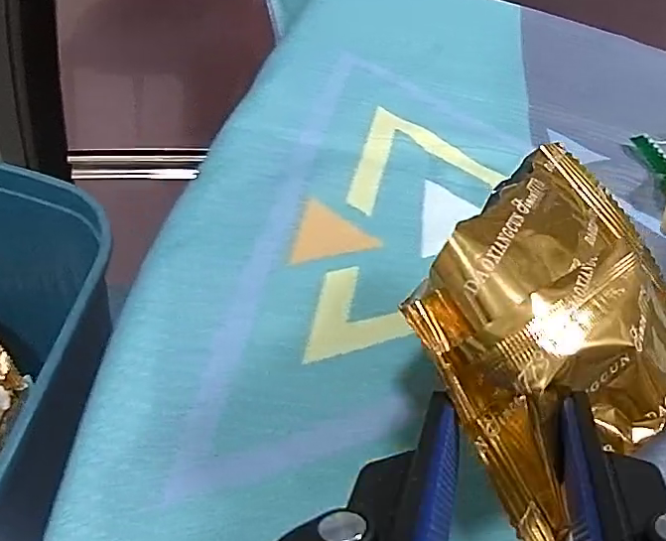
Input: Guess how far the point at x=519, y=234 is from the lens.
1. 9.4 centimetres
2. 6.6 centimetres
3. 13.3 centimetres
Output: 3
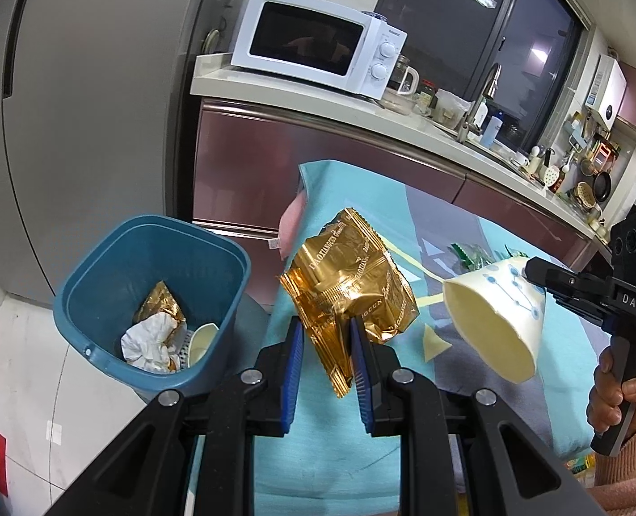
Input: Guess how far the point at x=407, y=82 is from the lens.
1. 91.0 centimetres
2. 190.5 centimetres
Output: 1
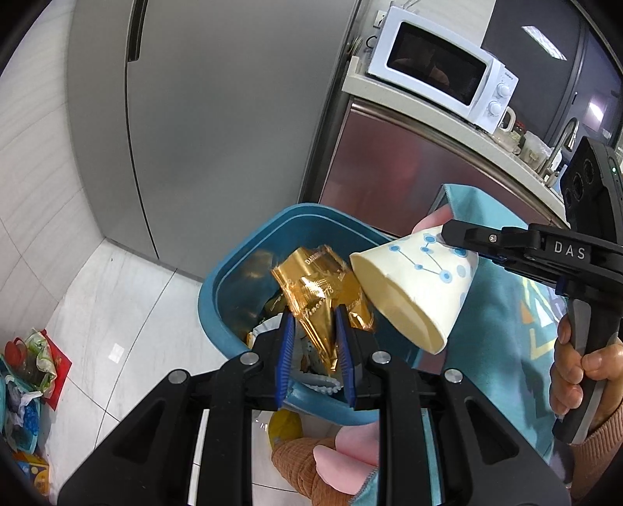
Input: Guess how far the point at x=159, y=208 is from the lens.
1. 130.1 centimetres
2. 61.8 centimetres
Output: 2
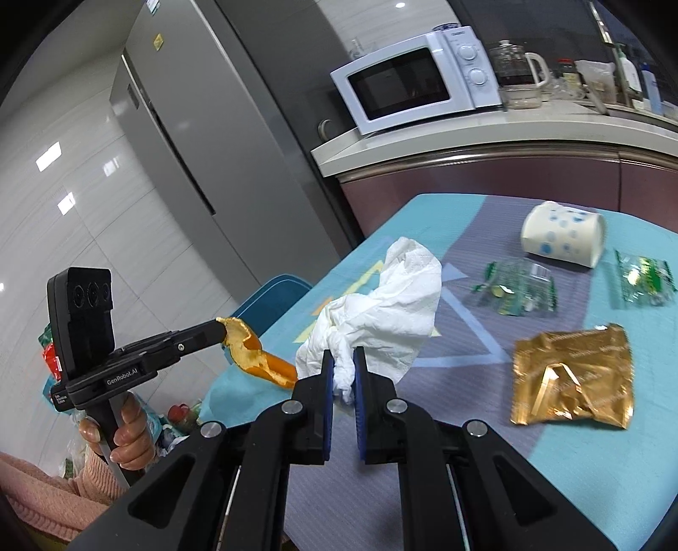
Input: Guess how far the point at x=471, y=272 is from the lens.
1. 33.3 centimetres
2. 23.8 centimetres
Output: 2
